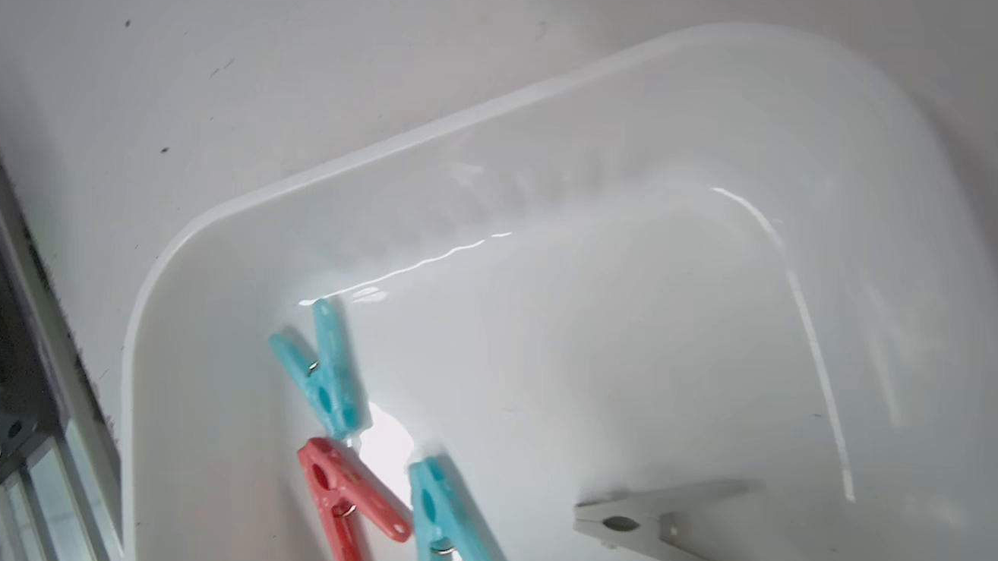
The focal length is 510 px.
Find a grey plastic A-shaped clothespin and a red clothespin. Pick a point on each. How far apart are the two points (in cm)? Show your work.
Grey plastic A-shaped clothespin: at (637, 521), depth ≈ 17.6 cm
Red clothespin: at (343, 493), depth ≈ 20.3 cm
Offset in the image plane ≈ 10.5 cm
Depth offset = 20.3 − 17.6 = 2.7 cm
Total distance = √(offset in the image plane² + depth offset²) = √(10.5² + 2.7²) = 10.8 cm
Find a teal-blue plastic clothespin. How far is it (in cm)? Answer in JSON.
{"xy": [323, 376], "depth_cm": 21.5}
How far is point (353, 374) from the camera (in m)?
0.217
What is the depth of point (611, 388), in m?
0.186
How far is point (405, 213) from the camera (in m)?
0.198
